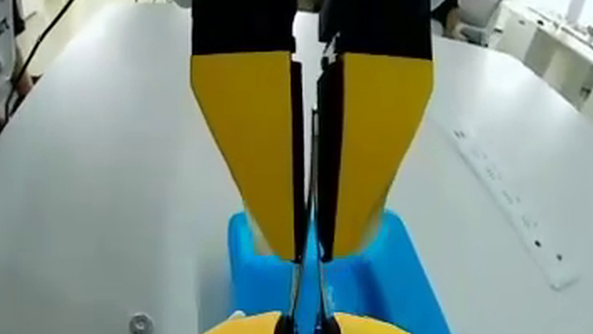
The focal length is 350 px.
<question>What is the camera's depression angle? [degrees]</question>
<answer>Approx. 39 deg.</answer>
